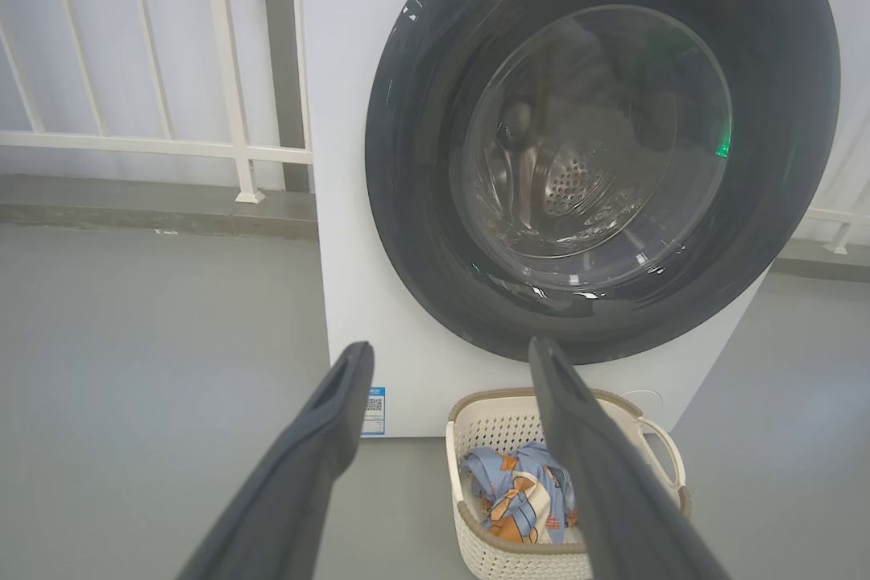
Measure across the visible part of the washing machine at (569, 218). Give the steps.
Real size ≈ 51.9 cm
Edge pixels: (318, 218), (801, 218)
Size in the image = 801 - 318 = 483 px
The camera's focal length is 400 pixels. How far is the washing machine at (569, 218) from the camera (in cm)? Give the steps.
Depth = focal length · real size / size in the image = 400 · 51.9 / 483 = 43.0 cm
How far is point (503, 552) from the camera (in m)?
0.396
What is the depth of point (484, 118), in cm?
40.4
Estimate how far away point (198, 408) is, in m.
0.631
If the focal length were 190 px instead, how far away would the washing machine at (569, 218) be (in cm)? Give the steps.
Depth = focal length · real size / size in the image = 190 · 51.9 / 483 = 20.4 cm
